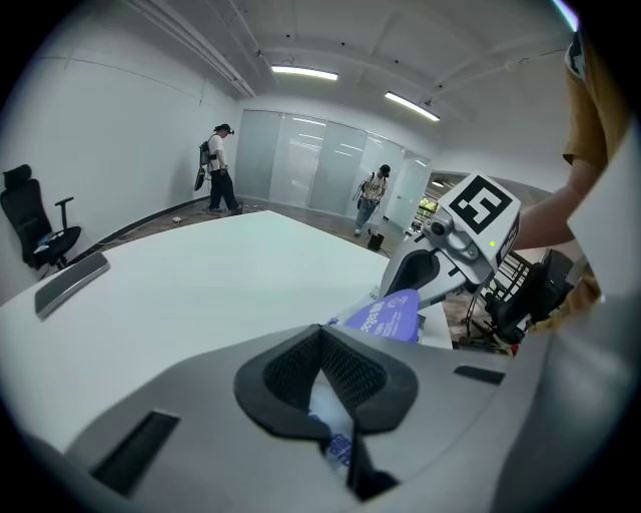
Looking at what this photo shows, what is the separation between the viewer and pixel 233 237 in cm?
32.2

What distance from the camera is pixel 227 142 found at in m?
2.996

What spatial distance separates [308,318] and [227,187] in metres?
2.881

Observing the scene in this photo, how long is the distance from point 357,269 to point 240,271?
0.243 m

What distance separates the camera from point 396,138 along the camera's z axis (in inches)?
129.42

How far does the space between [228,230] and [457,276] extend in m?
0.441

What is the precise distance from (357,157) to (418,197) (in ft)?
7.383

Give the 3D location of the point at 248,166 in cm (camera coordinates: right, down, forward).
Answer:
(-191.5, -240.2, 360.5)

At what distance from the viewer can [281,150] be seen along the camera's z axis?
11.341 ft

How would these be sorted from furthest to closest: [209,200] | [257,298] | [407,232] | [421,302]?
[407,232] → [209,200] → [257,298] → [421,302]

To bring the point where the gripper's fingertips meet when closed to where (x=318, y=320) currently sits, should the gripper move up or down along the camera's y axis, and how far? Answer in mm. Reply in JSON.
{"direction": "down", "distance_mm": 38}

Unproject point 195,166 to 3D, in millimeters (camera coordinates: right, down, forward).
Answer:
(-2558, -1819, 2367)

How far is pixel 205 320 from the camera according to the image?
0.144 metres

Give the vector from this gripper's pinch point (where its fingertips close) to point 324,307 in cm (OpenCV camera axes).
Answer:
(0.0, 2.7, 11.0)

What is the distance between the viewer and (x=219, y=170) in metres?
2.042

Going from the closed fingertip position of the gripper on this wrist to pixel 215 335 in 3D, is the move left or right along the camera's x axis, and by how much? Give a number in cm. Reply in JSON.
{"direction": "left", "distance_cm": 12.1}

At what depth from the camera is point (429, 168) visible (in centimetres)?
362.0

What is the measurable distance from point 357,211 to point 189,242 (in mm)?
4463

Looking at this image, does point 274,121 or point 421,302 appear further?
point 274,121

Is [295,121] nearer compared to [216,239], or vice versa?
[216,239]

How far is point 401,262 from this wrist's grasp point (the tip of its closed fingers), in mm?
128

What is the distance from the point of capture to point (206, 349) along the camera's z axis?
0.118 m

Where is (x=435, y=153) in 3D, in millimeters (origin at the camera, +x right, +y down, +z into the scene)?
(3534, -3033, 3381)

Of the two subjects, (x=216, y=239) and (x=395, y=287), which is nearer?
(x=395, y=287)

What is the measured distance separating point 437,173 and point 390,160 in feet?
5.842

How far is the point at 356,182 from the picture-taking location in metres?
3.903

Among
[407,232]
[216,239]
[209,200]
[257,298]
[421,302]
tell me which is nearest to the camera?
[421,302]
